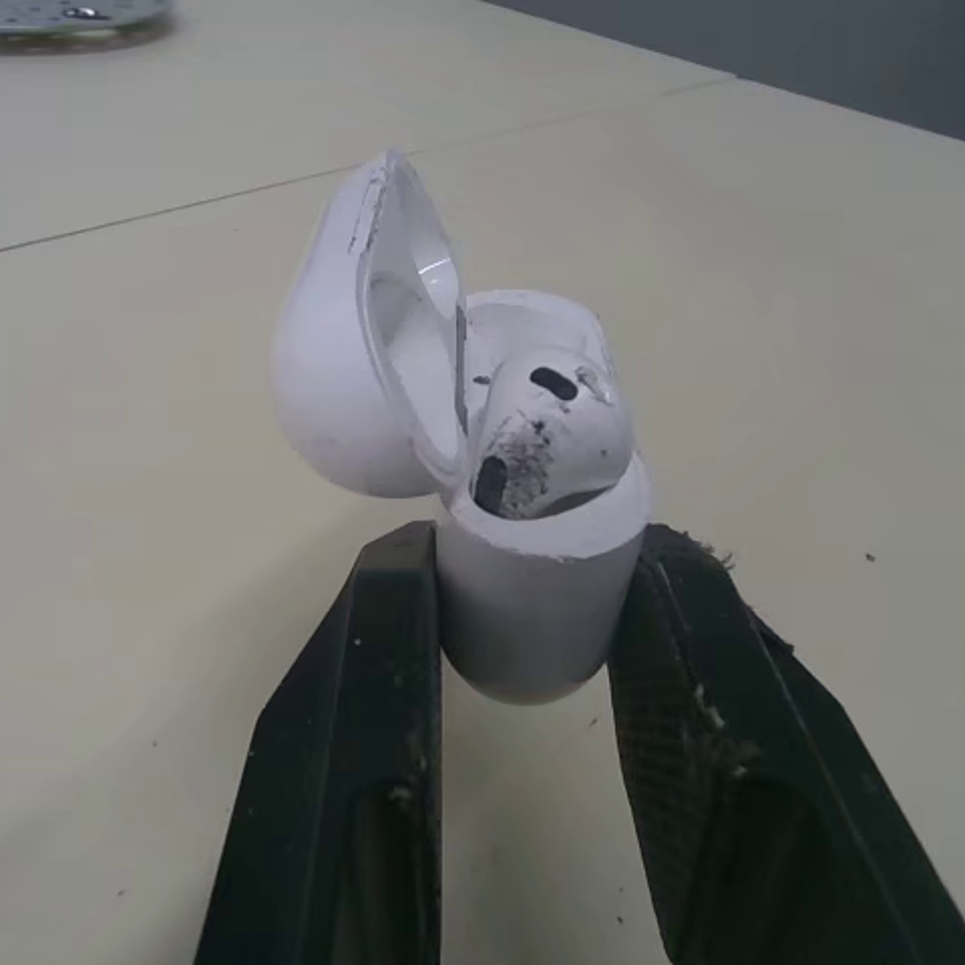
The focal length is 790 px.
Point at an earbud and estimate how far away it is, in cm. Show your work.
Location: (553, 437)
Opposite edges: (551, 348), (551, 513)
Apparent size = 513 − 348 = 165 px
Physical size ≈ 1.6 cm
Distance from the camera = focal length × physical size ÷ apparent size = 790 × 1.6 ÷ 165 = 7.7 cm
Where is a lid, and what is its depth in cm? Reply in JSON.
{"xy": [370, 336], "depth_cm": 6.7}
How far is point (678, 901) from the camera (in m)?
0.068
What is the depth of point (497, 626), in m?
0.076
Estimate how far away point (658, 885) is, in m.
0.072
